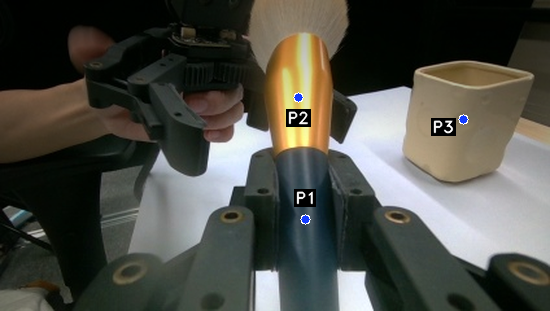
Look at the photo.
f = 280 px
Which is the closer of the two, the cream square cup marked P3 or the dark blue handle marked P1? The dark blue handle
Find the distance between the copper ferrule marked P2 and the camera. 0.089 m
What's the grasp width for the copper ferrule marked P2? 0.023 m
